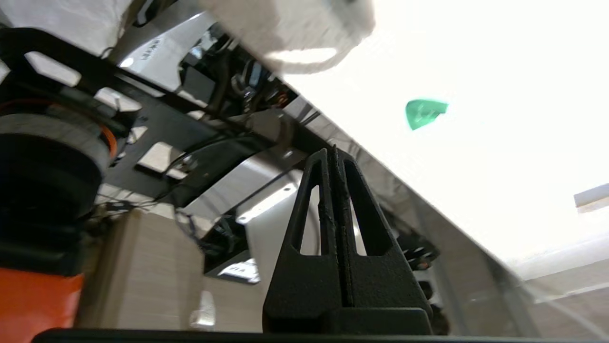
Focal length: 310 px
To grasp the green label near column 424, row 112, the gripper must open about 28 millimeters.
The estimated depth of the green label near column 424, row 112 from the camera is 230 millimeters.
